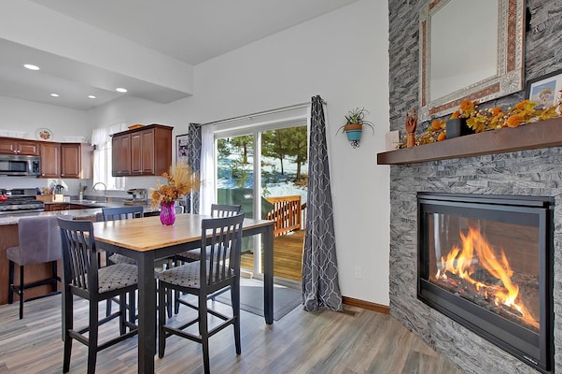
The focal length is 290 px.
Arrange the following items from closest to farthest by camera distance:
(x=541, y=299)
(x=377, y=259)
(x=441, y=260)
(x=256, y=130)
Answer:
(x=541, y=299) < (x=441, y=260) < (x=377, y=259) < (x=256, y=130)

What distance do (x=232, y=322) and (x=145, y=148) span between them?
11.7 ft

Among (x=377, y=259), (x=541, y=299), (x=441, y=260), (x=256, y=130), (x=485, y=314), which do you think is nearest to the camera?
(x=541, y=299)

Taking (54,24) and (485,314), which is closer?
(485,314)

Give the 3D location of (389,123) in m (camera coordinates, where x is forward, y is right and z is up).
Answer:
(2.74, 1.02, 0.59)

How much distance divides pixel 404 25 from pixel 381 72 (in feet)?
1.37

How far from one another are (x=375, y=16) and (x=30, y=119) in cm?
692

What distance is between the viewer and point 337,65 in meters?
3.07

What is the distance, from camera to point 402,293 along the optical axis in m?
2.61

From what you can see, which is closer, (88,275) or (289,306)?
(88,275)

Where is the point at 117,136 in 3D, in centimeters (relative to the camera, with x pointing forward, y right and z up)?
(521, -297, 92)

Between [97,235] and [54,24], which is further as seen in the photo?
[54,24]

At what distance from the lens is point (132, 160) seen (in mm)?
4912

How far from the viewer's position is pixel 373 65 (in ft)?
9.34

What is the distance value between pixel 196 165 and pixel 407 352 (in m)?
3.33

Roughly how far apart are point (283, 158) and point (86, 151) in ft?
16.7

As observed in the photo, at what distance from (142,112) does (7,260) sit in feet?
10.5

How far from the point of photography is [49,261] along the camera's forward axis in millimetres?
2910

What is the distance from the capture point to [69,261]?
2.00m

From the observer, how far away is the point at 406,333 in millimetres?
2472

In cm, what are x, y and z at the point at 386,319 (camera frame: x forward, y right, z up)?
(271, 99, -123)

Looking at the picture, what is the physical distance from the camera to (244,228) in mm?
2424

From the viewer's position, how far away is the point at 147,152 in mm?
4682
